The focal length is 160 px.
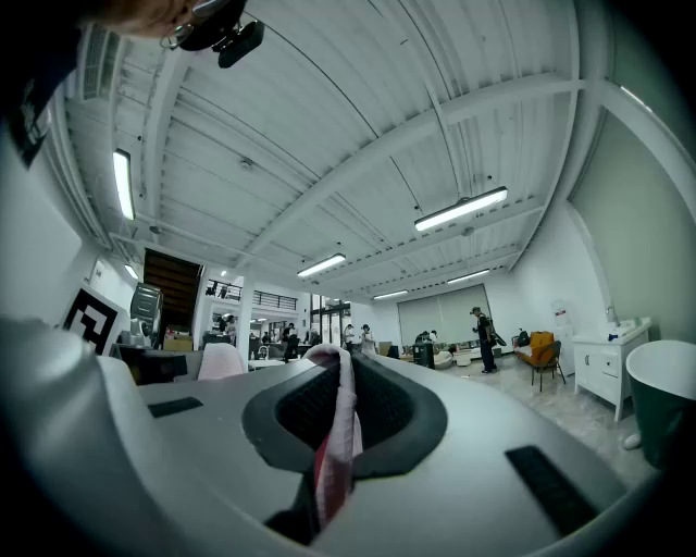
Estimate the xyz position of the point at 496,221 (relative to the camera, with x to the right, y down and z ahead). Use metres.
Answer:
(2.354, -0.820, 2.065)

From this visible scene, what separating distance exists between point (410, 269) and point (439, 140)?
338.2cm

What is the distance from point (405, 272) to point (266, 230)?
359.3 centimetres

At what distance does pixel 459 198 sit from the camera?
1.673m

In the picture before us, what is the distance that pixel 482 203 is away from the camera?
1.559m

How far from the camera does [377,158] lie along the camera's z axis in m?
1.291

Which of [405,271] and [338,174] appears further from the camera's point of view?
[405,271]

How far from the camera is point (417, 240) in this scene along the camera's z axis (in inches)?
113.76

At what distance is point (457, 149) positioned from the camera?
1.301 meters

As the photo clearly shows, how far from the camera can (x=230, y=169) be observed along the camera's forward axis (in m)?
1.408

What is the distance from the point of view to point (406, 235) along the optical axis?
2797 millimetres

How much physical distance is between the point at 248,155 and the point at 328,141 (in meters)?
0.832

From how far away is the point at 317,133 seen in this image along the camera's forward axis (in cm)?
121.5

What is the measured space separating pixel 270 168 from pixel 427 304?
19.291 ft

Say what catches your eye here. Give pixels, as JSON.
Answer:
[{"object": "cloth", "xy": [336, 435]}]

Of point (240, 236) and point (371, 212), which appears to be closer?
point (371, 212)

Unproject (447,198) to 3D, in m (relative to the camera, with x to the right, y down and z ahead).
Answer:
(1.345, -1.017, 1.961)
